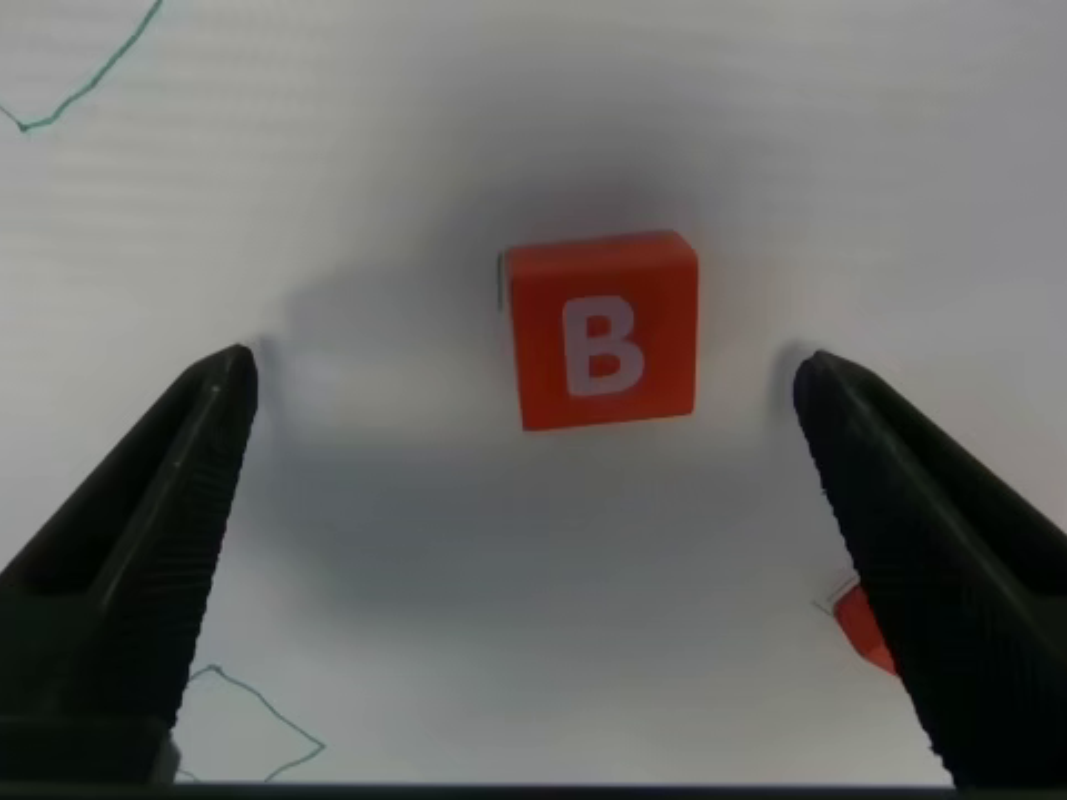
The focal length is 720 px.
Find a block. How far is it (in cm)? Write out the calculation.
Pixel: (603, 292)
Edges: (515, 340), (696, 320)
Apparent span = √((696 - 515)² + (340 - 320)²) = 182 px
Real span ≈ 2.9 cm
Distance from the camera = focal length · real span / apparent span = 720 · 2.9 / 182 = 11.5 cm
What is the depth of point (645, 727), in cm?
18.6
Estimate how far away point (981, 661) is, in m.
0.078
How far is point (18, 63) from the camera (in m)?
0.112
